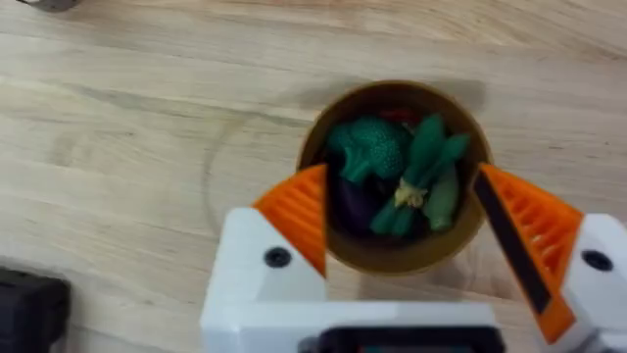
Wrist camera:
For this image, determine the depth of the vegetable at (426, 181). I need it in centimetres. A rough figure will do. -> Approx. 29 centimetres
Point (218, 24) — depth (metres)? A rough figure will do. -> Approx. 0.39 metres
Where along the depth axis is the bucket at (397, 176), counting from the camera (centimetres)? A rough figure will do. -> Approx. 30 centimetres
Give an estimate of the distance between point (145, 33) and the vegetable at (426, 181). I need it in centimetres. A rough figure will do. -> Approx. 35 centimetres
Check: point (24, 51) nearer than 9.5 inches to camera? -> No
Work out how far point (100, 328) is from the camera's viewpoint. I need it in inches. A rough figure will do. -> Approx. 16 inches
